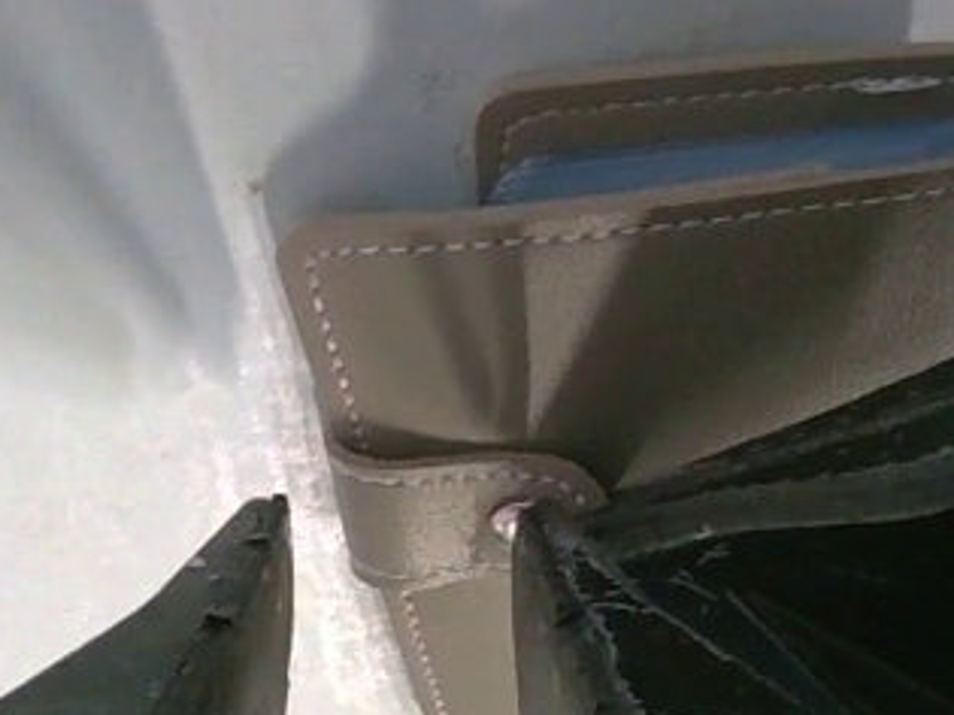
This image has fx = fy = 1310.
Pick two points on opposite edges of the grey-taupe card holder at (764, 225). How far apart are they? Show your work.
True size ≈ 9.0 cm
Edges: (346, 542), (945, 46)
Apparent size = √((945 − 346)² + (542 − 46)²) = 778 px
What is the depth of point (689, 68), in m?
0.137
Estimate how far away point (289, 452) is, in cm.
16.5
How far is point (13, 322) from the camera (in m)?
0.145
